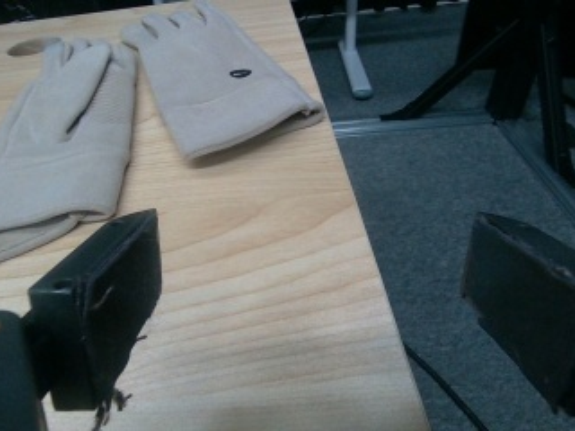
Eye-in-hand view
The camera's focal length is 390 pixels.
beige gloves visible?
yes
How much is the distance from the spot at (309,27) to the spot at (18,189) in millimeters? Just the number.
2046
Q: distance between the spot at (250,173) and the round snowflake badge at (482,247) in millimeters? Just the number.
round snowflake badge not found
